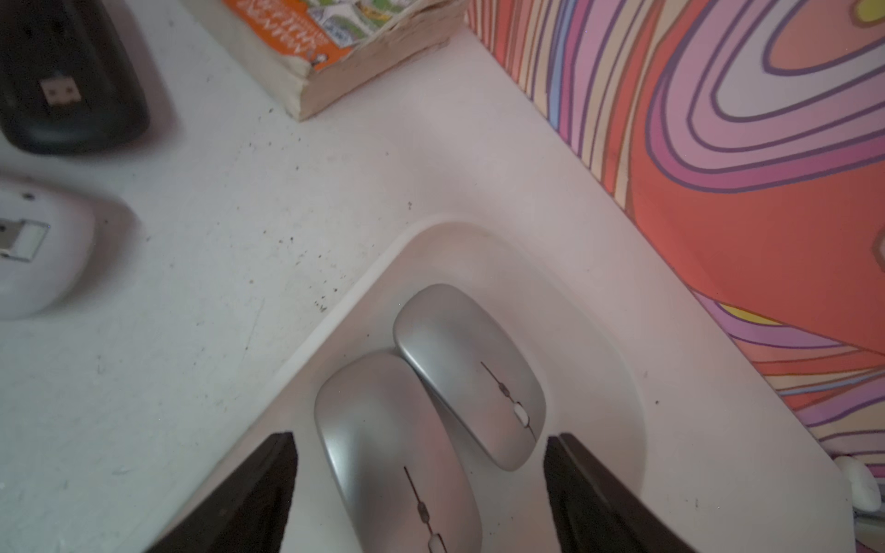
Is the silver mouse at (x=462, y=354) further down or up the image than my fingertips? up
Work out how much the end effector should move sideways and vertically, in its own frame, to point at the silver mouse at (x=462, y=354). right 0.7 inches; down 1.2 inches
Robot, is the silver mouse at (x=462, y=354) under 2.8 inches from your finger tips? no
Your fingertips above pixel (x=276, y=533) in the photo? yes
